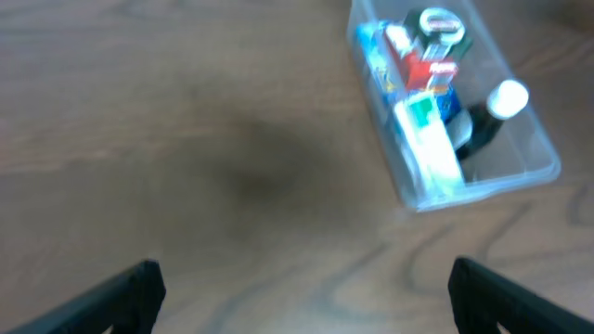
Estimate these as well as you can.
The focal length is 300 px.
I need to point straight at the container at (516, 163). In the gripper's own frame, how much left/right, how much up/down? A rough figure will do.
0.23 metres to the right / 0.07 metres down
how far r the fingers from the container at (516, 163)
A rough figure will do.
About 0.33 metres
